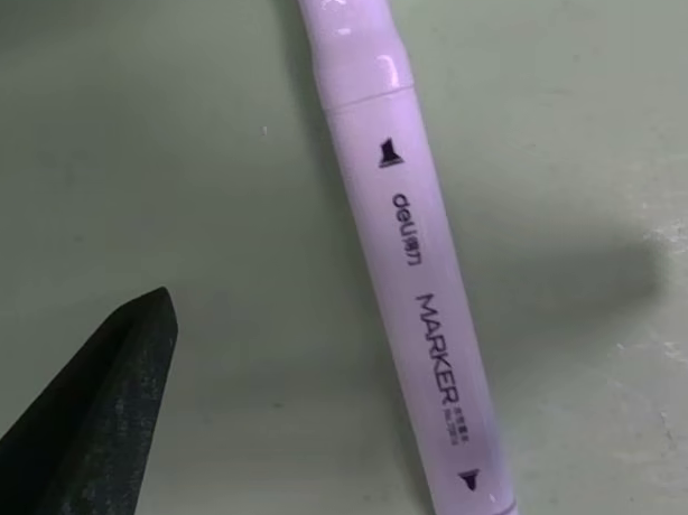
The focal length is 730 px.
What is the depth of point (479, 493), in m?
0.14
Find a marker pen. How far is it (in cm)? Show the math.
Position in the image: (415, 299)
Endpoints: (377, 298), (462, 278)
Span in the image = √((462 - 377)² + (298 - 278)²) = 87 px
Physical span ≈ 1.5 cm
Depth = focal length × physical span / span in the image = 730 × 1.5 / 87 = 12.6 cm
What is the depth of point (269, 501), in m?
0.15
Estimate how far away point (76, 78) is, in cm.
12.8
